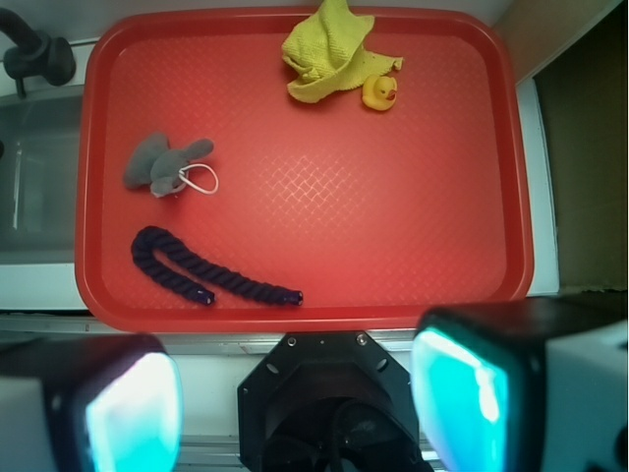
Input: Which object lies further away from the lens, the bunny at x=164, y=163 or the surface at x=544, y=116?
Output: The surface at x=544, y=116.
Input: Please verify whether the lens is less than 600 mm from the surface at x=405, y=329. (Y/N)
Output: Y.
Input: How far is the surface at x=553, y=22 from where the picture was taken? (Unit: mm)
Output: 240 mm.
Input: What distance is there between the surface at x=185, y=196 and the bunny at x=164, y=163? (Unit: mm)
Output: 42 mm.
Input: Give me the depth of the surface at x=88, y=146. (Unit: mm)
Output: 276 mm.
